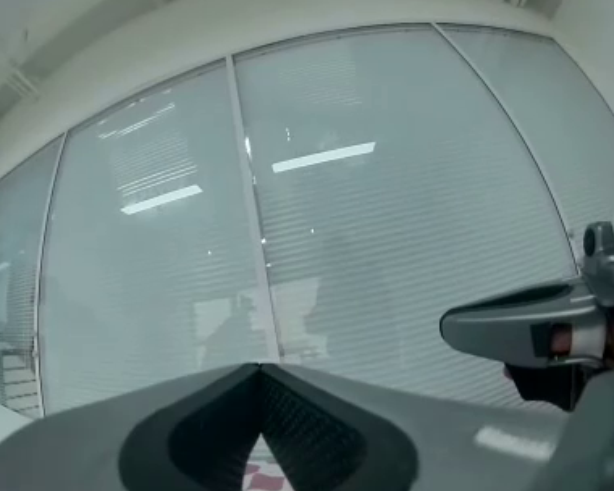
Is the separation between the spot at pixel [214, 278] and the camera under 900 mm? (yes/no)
yes

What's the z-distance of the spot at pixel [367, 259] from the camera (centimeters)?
approximately 69.8 cm

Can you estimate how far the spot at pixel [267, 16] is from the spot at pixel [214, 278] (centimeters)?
approximately 141.5 cm

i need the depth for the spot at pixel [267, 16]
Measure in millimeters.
approximately 1041 mm

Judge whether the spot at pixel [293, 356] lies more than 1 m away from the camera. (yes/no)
no

